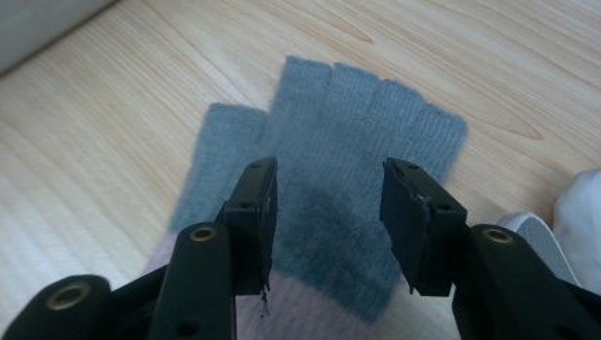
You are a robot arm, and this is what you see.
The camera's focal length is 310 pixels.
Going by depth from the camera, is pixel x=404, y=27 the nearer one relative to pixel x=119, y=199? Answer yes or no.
No
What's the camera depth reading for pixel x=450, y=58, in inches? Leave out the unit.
6.6
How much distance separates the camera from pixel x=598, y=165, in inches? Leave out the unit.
5.6
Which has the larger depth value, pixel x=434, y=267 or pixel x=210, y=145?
pixel x=210, y=145
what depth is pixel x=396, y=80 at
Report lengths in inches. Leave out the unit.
6.4
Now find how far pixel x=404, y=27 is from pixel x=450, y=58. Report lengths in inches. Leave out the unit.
1.3
